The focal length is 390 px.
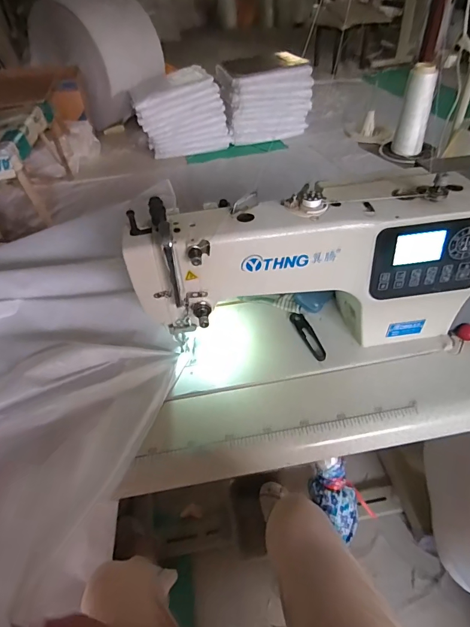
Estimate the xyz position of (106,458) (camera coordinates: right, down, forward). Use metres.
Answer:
(-0.149, 0.169, 0.456)

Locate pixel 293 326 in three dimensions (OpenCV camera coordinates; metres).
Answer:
(0.097, 0.022, 0.647)

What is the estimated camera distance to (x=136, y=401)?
525mm

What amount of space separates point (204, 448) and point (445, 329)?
1.365 feet

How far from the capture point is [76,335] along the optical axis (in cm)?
67.6

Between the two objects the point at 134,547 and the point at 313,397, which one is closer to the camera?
the point at 313,397

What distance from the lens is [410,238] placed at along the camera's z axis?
0.472 meters

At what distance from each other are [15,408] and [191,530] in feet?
2.578

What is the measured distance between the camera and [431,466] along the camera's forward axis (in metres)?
0.958

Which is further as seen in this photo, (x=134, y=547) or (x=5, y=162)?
(x=5, y=162)

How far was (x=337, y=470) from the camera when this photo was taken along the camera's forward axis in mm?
686

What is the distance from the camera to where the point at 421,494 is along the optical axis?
1.054 m

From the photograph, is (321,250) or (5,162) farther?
(5,162)

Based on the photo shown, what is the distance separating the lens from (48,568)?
364mm

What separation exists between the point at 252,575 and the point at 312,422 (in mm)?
754

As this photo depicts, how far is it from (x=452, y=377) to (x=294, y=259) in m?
0.305

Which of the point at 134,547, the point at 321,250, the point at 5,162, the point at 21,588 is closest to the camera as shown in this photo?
the point at 21,588

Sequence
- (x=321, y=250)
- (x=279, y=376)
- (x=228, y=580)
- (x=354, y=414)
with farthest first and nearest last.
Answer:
(x=228, y=580)
(x=279, y=376)
(x=354, y=414)
(x=321, y=250)

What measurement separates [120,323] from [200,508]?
2.377ft

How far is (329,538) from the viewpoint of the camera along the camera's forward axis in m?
0.543

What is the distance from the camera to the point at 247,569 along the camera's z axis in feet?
3.441

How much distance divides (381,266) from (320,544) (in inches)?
15.04

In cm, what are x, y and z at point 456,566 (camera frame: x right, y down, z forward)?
(48.3, 55.1, 85.5)
